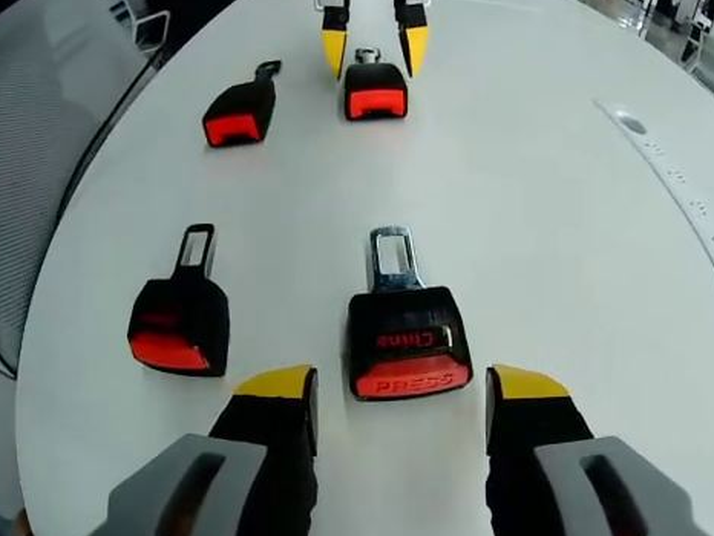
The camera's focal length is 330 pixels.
Let me know the depth of the point at <584, 166>. Use a full sentence.

The point at <584, 166> appears at a camera distance of 208 mm.

If you measured straight from the point at <454, 3> to the point at <373, 115> with a ruler, what would you get? Use a full sentence.

The real-world distance between the point at <454, 3> and the point at <373, 115> is approximately 480 mm.

The point at <572, 100> and the point at <445, 230>: which one is nearer to the camera? Use a full sentence.

Comparing the point at <572, 100> and the point at <445, 230>, the smaller distance from the camera belongs to the point at <445, 230>.

